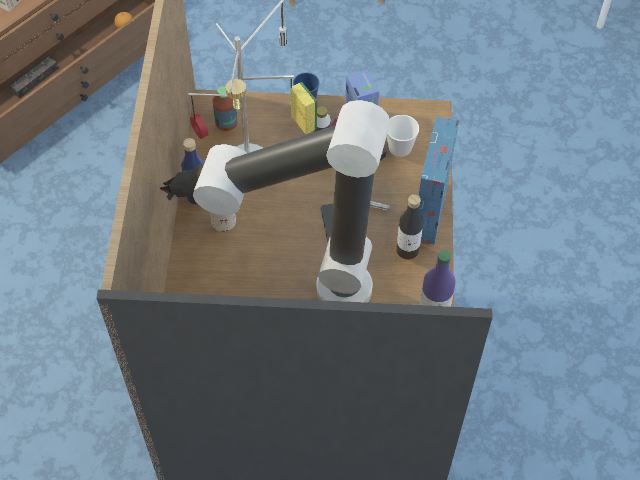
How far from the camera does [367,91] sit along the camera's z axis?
2.961 metres

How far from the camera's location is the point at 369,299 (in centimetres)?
279.2

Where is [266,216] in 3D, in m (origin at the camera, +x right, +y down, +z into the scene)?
(-0.143, -0.063, 2.939)

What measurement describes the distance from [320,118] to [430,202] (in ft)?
1.463

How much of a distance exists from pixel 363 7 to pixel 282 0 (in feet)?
6.533

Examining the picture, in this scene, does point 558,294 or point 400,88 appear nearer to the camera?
point 558,294

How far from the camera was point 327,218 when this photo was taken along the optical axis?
2.926 metres

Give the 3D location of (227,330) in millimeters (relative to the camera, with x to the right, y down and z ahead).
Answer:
(-188, 184, 2228)

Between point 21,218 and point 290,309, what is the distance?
217.4cm

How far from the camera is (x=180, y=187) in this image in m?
2.530

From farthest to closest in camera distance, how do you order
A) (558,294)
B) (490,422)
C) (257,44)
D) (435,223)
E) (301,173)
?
(257,44) → (558,294) → (490,422) → (435,223) → (301,173)

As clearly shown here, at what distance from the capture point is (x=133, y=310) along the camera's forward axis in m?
2.178

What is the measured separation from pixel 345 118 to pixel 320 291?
644 mm

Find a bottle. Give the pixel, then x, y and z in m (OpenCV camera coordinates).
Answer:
(439, 283), at (0.281, 0.102, 2.577)

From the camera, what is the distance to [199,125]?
9.234 feet

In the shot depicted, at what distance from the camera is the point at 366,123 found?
223.8 centimetres

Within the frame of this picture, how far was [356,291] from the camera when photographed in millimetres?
2687

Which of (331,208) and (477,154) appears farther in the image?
(477,154)
